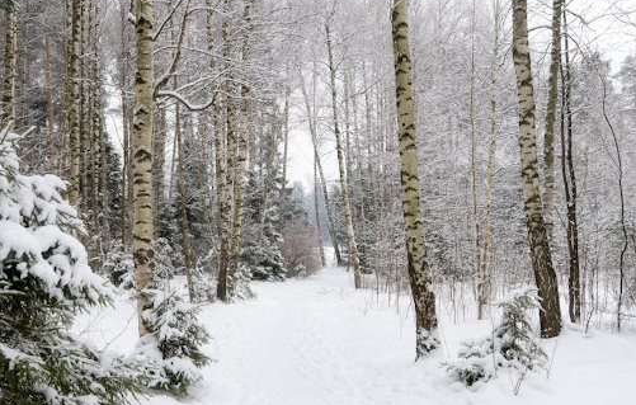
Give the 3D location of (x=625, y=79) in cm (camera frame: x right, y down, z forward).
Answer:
(1804, -744, 3472)

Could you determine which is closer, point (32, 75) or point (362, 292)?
point (362, 292)

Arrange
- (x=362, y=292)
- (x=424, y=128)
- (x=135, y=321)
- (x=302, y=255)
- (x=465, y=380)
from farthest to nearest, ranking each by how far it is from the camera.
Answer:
(x=302, y=255) > (x=424, y=128) > (x=362, y=292) > (x=135, y=321) > (x=465, y=380)

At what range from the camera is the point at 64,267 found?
10.7ft

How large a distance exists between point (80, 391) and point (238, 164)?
36.7 feet

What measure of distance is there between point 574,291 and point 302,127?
42.5 feet

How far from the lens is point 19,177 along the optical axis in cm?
335

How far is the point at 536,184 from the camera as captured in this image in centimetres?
804

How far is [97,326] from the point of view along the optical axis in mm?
10177

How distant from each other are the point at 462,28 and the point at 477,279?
11081 mm

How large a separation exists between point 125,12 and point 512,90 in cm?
1245

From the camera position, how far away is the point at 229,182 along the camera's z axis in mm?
14879

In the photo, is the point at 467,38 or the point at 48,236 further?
the point at 467,38

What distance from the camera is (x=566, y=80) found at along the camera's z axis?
11207mm

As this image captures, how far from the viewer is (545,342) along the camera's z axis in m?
7.84

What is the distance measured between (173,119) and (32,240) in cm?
1934

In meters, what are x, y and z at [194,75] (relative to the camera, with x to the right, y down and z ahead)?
(-2.76, -2.83, 12.06)

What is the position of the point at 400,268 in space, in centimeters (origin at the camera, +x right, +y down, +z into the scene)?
(229, 186, 1649)

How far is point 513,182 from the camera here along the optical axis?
22.9 metres

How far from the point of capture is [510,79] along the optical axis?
18749 millimetres

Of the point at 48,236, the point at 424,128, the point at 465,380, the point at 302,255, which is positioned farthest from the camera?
the point at 302,255

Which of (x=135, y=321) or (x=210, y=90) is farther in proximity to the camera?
(x=210, y=90)

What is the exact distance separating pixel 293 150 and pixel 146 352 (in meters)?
19.4
